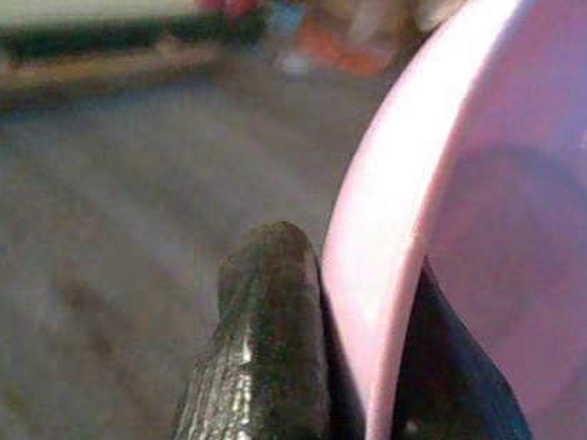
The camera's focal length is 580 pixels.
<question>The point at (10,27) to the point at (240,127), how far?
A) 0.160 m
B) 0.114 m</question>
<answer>B)</answer>
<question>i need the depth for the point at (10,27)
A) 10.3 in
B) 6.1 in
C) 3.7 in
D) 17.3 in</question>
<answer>A)</answer>
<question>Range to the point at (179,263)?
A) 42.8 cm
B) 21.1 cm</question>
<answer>B)</answer>
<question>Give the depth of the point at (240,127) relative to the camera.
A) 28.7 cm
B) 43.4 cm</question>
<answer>A)</answer>
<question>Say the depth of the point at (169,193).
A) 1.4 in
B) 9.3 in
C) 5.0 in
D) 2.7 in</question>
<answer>B)</answer>
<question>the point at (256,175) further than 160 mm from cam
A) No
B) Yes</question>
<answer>B)</answer>
